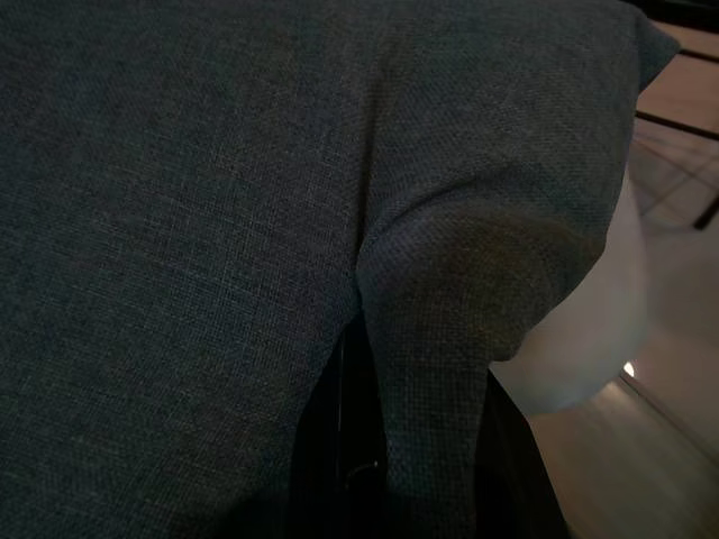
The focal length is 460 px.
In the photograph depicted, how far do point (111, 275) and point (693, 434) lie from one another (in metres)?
0.818

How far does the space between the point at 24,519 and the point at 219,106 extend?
0.090 metres

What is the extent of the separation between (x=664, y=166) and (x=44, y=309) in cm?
112.0

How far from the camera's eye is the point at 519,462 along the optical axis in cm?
6.1

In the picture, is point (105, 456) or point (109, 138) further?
point (109, 138)

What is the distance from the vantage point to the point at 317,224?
0.102m

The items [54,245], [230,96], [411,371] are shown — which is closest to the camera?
[411,371]

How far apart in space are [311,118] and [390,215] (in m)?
0.036

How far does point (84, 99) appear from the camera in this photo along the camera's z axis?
4.26 inches

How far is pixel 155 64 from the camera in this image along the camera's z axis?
4.45 inches

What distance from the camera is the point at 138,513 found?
0.074 m

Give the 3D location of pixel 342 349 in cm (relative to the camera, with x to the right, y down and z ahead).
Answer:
(-0.3, 1.5, 8.1)

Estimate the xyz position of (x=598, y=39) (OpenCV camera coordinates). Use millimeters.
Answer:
(71, -67, 135)

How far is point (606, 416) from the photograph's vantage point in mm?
683

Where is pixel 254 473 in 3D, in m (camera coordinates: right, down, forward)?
(-0.019, 0.037, 0.081)

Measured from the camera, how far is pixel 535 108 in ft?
0.378

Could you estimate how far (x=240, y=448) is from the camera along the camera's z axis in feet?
0.270

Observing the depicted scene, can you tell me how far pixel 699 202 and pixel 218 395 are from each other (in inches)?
42.27

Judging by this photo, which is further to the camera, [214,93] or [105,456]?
[214,93]

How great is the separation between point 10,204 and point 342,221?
0.070 meters

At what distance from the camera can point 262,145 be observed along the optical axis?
0.108 metres

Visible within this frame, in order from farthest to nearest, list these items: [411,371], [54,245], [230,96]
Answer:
[230,96]
[54,245]
[411,371]

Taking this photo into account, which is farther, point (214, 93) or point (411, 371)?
point (214, 93)
